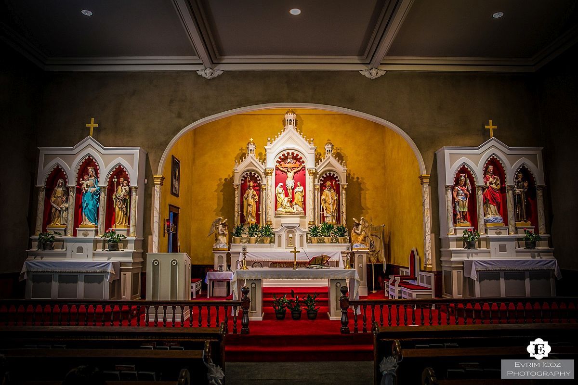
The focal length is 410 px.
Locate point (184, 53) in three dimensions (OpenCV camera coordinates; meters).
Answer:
(-2.04, -2.71, 8.00)

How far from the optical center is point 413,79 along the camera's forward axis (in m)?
8.30

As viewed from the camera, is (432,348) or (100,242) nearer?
(432,348)

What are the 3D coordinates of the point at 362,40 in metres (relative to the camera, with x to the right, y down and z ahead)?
(1.36, -2.80, 7.53)

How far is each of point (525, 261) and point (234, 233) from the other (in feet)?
20.9

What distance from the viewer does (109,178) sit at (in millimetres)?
7734

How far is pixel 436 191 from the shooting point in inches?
315

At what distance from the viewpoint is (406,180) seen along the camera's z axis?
10.0 m

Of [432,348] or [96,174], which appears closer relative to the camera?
[432,348]

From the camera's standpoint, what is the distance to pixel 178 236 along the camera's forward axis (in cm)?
1066

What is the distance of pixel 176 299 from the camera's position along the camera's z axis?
257 inches

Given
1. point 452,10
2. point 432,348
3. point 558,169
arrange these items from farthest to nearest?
point 558,169, point 452,10, point 432,348

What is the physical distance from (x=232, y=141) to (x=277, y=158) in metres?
1.89

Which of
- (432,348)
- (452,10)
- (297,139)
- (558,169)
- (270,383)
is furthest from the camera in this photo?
(297,139)

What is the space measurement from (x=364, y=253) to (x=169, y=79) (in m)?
6.02

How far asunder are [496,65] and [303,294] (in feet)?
20.0

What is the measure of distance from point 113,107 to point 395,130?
5.64 metres

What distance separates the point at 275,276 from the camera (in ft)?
22.0

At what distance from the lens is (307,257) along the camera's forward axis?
9430 millimetres

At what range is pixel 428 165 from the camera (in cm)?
808

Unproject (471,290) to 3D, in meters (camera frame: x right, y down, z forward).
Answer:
(3.22, 1.73, 7.23)

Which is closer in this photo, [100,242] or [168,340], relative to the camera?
[168,340]

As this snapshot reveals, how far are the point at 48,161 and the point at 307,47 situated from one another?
17.4 feet
